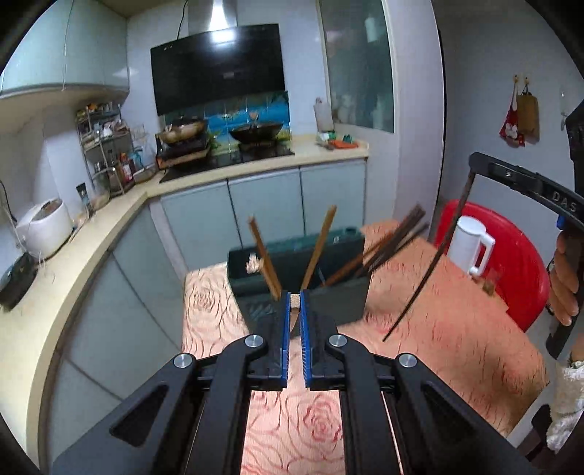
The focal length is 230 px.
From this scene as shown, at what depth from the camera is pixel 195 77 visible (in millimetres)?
1026

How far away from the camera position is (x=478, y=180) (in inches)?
61.18

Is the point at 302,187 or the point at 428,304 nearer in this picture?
the point at 428,304

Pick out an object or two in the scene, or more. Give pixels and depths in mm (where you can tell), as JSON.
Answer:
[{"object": "light wooden utensil", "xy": [295, 301]}, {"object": "dark green holder", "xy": [339, 296], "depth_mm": 336}]

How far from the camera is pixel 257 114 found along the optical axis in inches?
45.38

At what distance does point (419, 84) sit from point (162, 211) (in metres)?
1.393

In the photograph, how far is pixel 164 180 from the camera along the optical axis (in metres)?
1.025

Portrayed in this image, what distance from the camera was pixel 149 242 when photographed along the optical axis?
0.947 meters

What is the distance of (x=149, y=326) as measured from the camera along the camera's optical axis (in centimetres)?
76.6

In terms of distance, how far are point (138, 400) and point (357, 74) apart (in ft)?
4.563

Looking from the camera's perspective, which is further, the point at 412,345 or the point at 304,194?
the point at 304,194

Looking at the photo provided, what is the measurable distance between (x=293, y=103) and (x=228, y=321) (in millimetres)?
1491

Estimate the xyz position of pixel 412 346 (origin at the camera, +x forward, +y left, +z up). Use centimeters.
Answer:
(32.6, -21.4, -18.4)

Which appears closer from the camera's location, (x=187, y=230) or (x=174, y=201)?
(x=174, y=201)

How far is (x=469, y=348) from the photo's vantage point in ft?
0.935

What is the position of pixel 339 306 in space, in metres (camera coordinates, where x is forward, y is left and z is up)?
(0.352, -0.079, -0.105)

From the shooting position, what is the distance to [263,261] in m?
0.241

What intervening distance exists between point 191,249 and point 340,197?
89.7cm
